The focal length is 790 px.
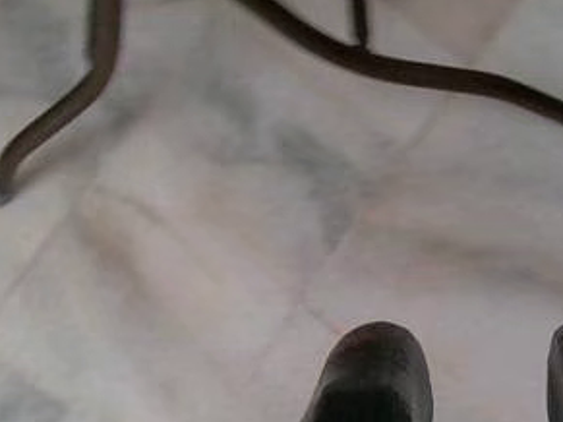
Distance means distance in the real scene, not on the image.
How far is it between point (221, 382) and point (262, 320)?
0.233 ft

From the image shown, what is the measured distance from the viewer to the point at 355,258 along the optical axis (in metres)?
0.768

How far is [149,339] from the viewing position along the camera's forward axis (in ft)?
2.622

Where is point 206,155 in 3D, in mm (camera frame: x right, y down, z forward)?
(-79, -57, 875)

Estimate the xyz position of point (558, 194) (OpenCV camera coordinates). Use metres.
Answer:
(0.269, -0.017, 0.738)

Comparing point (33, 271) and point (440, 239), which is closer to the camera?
point (440, 239)

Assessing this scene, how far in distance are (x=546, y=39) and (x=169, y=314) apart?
491mm

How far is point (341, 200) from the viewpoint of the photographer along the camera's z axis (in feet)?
2.628

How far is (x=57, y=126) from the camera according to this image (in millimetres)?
798

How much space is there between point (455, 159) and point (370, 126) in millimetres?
100

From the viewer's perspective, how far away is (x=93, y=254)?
0.865 meters

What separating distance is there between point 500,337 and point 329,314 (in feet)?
0.542

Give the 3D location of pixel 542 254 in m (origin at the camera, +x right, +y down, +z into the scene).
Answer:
(0.246, 0.040, 0.713)

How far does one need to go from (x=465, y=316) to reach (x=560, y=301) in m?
0.089

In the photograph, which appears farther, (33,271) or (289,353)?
(33,271)

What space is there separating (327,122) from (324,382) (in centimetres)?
77.8

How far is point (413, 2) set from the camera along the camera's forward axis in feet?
2.922

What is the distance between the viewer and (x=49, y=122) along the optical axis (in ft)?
2.616

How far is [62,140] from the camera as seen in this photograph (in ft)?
3.081

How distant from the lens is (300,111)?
0.863m

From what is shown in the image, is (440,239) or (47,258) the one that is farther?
(47,258)
